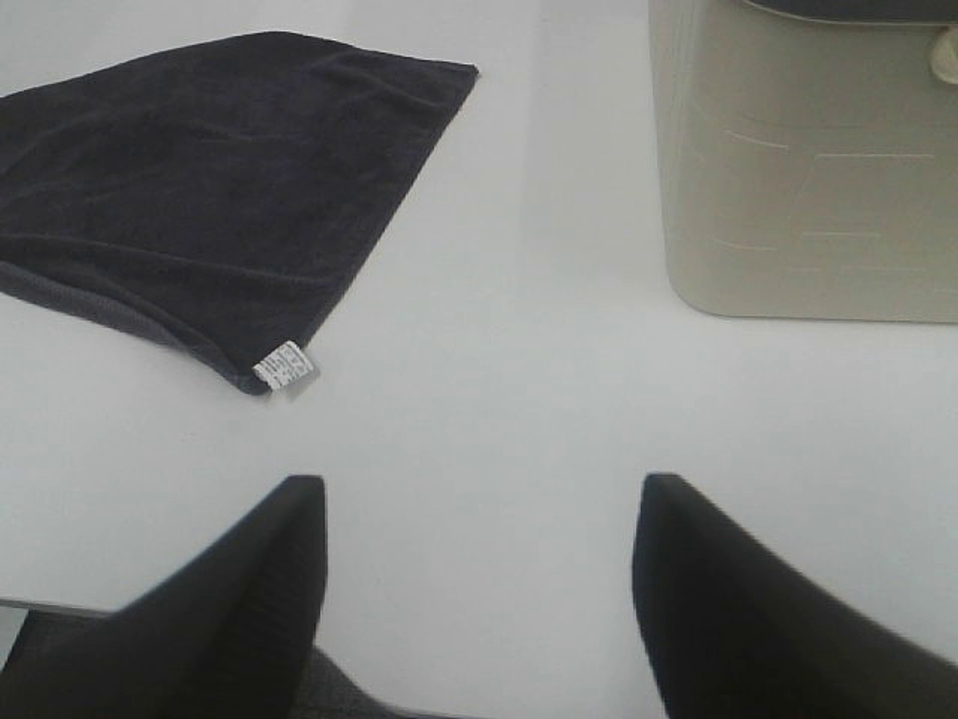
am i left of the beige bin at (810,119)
Yes.
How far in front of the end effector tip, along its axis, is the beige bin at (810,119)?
About 197 millimetres.
